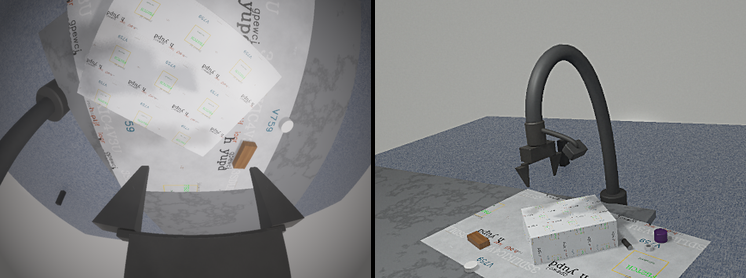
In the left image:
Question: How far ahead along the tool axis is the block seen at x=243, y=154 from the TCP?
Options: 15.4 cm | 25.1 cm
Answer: 15.4 cm

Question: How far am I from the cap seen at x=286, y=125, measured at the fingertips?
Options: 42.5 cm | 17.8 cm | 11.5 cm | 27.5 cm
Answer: 27.5 cm

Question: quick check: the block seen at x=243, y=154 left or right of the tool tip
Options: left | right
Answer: right

